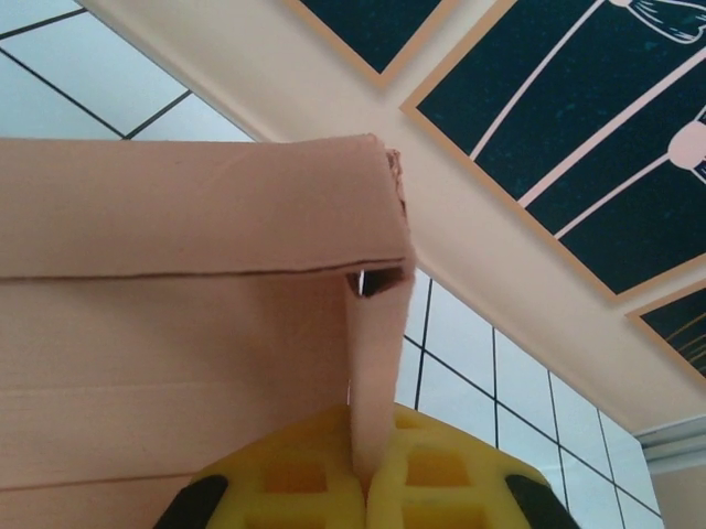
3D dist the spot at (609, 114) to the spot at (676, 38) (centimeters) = 6.4
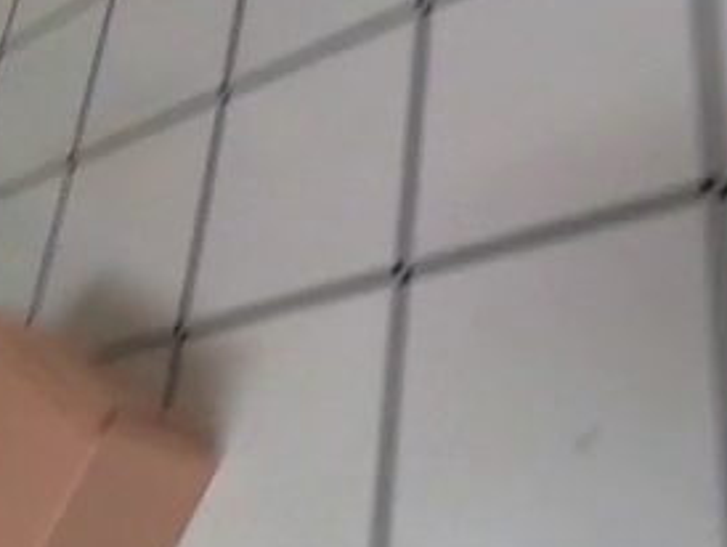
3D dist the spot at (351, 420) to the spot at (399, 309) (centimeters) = 3.5
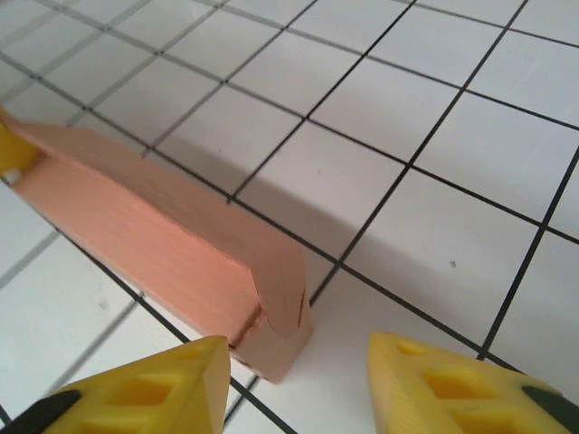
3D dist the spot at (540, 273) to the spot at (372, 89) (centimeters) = 20.2
